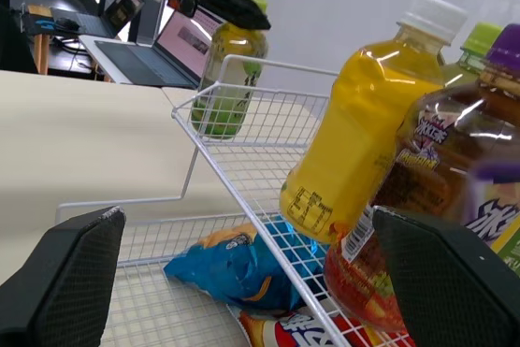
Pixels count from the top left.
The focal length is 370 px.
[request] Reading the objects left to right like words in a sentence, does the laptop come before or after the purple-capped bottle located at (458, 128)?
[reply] before
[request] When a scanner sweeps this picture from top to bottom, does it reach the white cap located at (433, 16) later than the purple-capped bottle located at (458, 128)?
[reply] no
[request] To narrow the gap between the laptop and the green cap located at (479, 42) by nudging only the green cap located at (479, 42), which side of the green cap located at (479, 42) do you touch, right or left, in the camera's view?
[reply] right
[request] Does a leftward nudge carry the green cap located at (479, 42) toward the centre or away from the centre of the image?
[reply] toward the centre
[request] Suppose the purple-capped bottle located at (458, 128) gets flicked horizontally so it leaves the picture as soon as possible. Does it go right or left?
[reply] right
